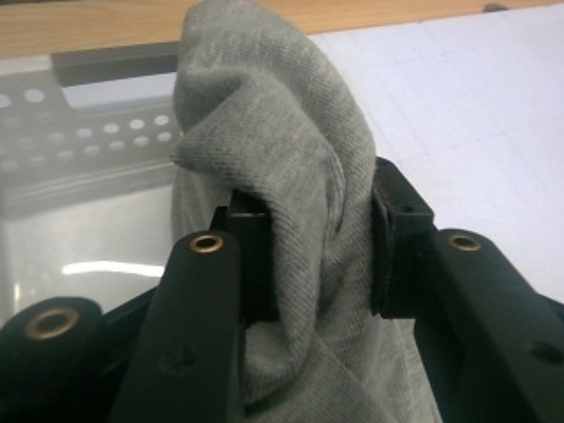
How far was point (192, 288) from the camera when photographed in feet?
0.215

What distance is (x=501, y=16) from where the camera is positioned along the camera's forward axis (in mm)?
437

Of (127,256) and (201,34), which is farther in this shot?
(127,256)

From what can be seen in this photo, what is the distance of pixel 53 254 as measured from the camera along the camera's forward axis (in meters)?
0.229

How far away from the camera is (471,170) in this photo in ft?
1.052

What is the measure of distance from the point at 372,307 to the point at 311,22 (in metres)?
0.369

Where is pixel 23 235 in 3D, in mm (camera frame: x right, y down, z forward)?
(-153, 14, 231)

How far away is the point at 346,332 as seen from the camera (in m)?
0.098

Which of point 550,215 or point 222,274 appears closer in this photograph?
point 222,274

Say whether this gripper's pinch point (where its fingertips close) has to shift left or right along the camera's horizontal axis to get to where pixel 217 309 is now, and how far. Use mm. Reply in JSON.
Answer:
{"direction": "left", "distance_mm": 19}

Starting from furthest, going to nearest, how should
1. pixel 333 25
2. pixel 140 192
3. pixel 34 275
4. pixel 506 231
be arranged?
pixel 333 25, pixel 506 231, pixel 140 192, pixel 34 275

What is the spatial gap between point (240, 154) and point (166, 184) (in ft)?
0.621

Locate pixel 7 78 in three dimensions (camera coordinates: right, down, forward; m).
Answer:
(-0.130, -0.063, 0.185)

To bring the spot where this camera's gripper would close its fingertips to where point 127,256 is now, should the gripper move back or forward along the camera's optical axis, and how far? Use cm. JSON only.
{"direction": "forward", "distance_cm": 12.9}

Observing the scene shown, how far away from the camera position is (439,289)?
69 millimetres

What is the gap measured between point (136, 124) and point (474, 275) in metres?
0.220

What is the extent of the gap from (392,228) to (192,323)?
0.157 feet

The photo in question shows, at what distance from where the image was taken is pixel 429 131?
332 millimetres

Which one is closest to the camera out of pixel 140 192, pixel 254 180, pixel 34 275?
pixel 254 180

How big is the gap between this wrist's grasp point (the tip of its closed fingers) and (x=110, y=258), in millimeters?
172

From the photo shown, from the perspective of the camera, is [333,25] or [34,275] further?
[333,25]

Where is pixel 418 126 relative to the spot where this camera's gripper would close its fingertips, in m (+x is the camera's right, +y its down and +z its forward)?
(0.112, -0.071, 0.225)

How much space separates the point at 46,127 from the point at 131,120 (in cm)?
4.4

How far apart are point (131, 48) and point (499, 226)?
288 mm

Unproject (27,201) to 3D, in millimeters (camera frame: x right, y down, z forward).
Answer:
(-156, -6, 239)

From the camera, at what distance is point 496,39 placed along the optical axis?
0.414 m

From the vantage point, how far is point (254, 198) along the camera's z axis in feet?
0.291
